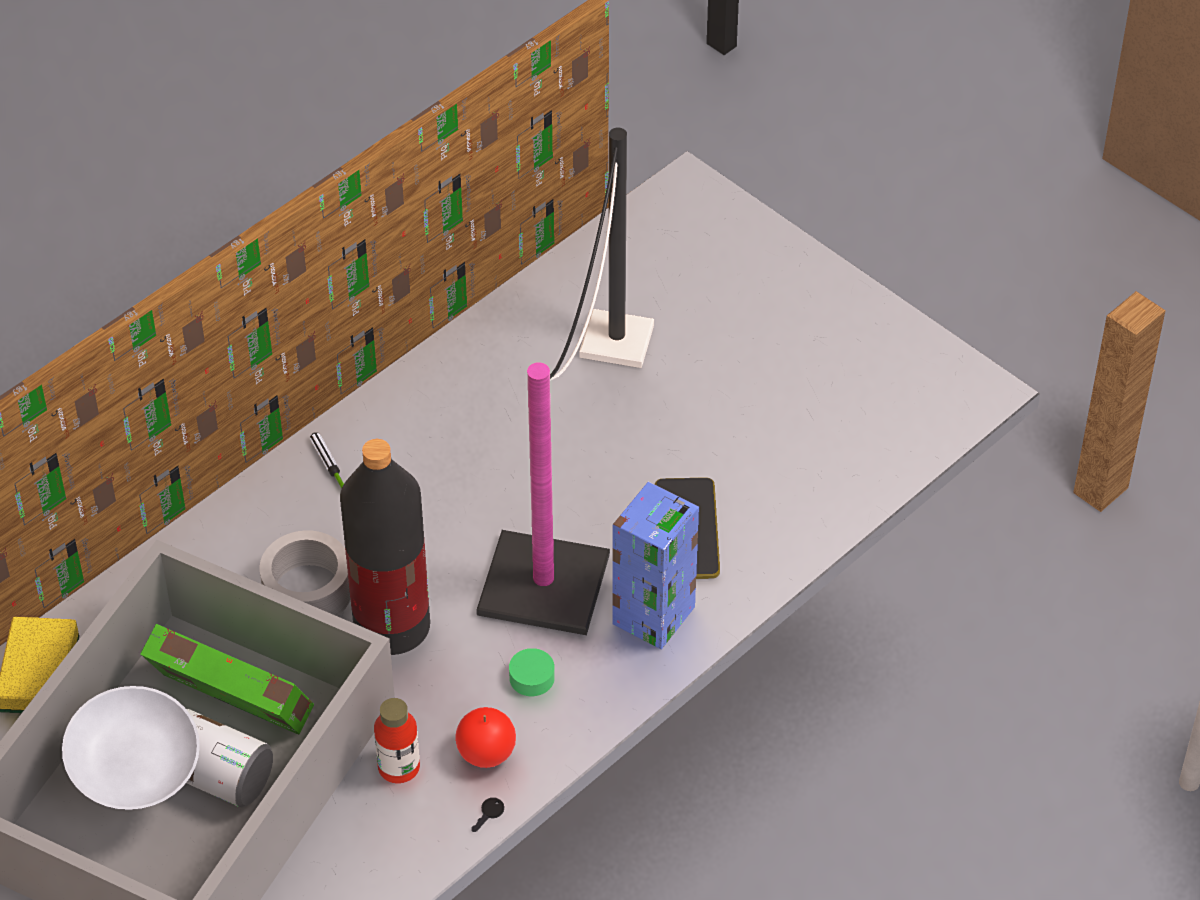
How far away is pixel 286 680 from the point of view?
330.1cm

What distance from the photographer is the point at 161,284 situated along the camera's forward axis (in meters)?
4.760

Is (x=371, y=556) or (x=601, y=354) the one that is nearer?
(x=371, y=556)

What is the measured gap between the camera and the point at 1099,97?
5.030m

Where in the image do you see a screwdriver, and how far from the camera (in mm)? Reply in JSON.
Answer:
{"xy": [326, 456], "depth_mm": 3612}

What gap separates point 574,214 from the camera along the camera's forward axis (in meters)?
4.155

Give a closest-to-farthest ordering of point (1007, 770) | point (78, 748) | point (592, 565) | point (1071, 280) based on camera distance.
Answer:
point (78, 748) → point (592, 565) → point (1007, 770) → point (1071, 280)

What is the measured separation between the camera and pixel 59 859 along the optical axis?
312.8cm

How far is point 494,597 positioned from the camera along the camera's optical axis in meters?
3.474

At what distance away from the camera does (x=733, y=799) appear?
414.3 cm

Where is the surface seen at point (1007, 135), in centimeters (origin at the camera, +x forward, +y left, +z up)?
(497.3, -66.8, 51.6)

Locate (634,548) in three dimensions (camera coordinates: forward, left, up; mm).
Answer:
(3335, -38, -108)

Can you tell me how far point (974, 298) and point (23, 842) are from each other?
208.9 centimetres

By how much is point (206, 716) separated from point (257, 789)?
0.128 meters

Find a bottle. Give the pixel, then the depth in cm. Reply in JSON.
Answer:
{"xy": [386, 549], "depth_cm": 329.3}

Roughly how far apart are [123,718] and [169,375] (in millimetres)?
543

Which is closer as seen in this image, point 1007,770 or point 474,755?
point 474,755

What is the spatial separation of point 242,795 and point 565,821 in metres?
0.927

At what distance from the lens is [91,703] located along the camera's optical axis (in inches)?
128.64
